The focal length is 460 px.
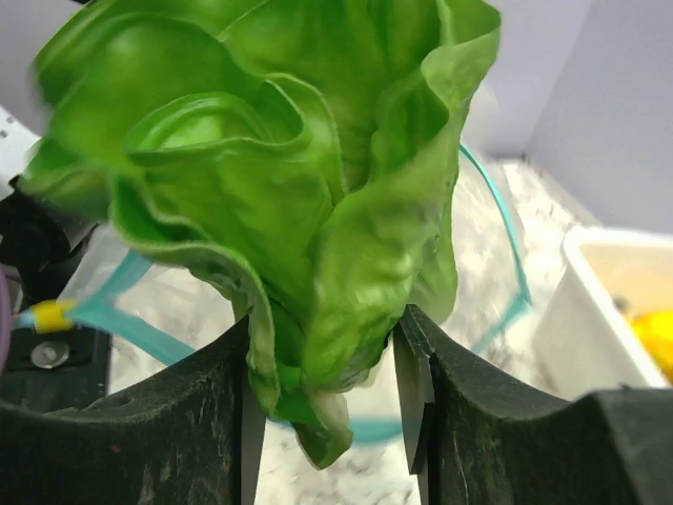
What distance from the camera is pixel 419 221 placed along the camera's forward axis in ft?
0.31

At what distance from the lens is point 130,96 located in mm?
103

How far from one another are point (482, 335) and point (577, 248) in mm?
153

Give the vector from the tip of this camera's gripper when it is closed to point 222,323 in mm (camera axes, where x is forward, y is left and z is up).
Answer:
(348, 122, -57)

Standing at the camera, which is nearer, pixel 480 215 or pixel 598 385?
pixel 598 385

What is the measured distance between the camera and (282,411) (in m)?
0.10

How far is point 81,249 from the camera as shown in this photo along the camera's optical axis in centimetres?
44.2

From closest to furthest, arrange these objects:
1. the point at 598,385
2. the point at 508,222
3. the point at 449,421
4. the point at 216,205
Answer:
the point at 449,421 → the point at 216,205 → the point at 598,385 → the point at 508,222

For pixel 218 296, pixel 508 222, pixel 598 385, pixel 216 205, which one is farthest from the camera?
pixel 508 222

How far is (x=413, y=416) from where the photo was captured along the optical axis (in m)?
0.11

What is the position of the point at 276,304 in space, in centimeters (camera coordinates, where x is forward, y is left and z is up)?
(10.1, 1.3, -1.1)

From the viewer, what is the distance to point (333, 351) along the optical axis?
3.80 inches

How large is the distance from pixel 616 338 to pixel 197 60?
1.290 feet

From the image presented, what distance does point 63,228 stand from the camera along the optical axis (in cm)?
40.2

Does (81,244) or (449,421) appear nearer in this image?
(449,421)

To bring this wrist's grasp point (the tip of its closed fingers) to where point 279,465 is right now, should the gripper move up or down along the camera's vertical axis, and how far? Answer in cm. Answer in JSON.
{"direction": "down", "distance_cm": 16.5}

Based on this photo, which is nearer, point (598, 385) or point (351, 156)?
point (351, 156)

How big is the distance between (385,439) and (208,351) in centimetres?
36.2

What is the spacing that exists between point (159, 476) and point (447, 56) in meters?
0.09

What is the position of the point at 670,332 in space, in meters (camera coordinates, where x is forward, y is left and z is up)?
(0.518, -0.396, -0.096)

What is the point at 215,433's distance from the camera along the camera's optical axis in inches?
3.33

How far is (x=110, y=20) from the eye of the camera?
10.0cm

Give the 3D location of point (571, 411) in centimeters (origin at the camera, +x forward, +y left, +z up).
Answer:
(3.8, -2.0, -1.4)

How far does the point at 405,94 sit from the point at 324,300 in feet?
0.15

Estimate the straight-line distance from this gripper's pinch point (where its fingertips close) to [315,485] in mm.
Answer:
296

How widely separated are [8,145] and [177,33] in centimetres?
36.1

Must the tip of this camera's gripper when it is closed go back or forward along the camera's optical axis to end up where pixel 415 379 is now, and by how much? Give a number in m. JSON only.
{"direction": "back", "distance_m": 0.044}
